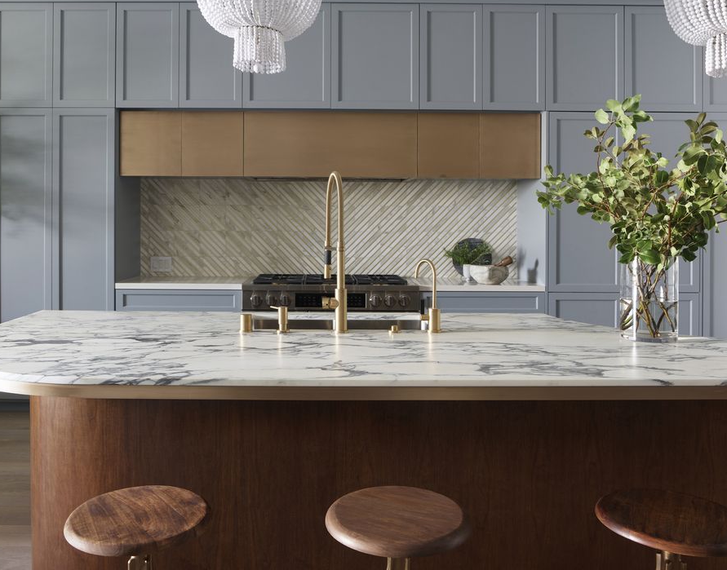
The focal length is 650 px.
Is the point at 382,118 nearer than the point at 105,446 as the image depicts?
No

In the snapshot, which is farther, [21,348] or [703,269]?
[703,269]

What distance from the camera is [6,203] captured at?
13.7ft

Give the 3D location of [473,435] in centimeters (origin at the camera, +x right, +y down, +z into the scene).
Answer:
(28, 38, 165)

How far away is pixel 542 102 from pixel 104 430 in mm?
3177

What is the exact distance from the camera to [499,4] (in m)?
3.88

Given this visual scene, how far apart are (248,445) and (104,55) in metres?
3.26

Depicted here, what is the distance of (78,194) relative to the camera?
13.6ft

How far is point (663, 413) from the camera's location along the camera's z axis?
5.24 feet

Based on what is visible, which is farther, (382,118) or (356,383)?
(382,118)

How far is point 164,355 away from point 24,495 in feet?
6.29

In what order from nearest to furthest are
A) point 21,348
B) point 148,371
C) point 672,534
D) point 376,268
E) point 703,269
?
point 672,534 → point 148,371 → point 21,348 → point 703,269 → point 376,268

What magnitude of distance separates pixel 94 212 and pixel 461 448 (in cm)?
326

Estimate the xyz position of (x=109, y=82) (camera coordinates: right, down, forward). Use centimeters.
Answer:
(-156, -126, 408)

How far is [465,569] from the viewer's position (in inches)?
66.8

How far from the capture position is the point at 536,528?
5.46ft

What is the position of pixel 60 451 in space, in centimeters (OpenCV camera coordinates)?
(-78, 43, 181)

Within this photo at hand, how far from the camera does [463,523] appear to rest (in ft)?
4.23

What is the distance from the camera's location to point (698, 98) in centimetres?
387

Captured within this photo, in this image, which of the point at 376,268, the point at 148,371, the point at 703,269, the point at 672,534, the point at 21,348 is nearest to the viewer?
the point at 672,534

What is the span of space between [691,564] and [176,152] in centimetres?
358

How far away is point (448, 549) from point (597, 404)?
2.00 feet

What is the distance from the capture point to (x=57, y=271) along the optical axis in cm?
419
